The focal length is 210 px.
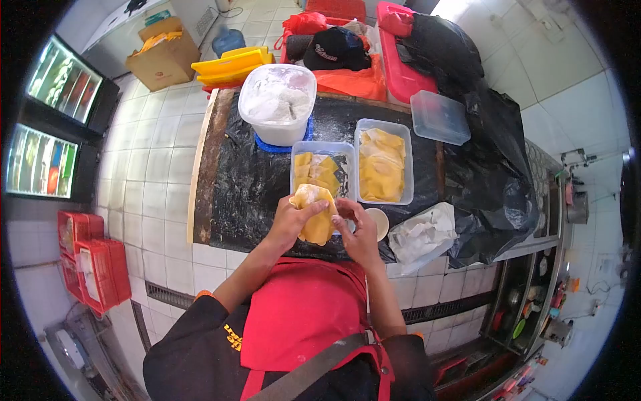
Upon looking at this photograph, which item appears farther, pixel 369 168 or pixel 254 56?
pixel 254 56

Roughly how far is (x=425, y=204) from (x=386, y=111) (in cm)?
33.0

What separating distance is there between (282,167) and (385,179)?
282mm

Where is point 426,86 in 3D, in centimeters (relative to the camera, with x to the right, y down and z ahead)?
(40.0, -43.8, 63.2)

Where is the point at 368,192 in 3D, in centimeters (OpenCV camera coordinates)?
(12.5, -2.0, 54.8)

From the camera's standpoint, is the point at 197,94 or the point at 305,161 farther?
the point at 197,94

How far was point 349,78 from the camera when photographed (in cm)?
66.4

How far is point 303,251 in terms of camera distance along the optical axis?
0.545 meters

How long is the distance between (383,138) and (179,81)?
6.159 feet

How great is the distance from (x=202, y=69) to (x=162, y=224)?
1256mm

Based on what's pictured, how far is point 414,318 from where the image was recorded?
57.02 inches

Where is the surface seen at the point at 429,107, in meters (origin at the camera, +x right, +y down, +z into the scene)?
(0.354, -0.307, 0.563)

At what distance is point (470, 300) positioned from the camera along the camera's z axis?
1.533 m

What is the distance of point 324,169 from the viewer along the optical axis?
1.854 feet

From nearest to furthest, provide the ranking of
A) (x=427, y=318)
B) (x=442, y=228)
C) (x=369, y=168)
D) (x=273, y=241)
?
(x=273, y=241) → (x=369, y=168) → (x=442, y=228) → (x=427, y=318)

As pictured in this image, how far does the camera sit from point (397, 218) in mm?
597

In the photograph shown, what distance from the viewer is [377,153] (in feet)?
1.849

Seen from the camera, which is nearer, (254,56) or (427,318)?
(254,56)

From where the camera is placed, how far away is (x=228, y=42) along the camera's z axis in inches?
42.65

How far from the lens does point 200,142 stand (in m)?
0.545

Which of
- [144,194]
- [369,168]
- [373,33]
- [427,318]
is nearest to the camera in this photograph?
[369,168]

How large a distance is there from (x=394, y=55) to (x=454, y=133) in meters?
0.386

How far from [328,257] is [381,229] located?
0.537 feet
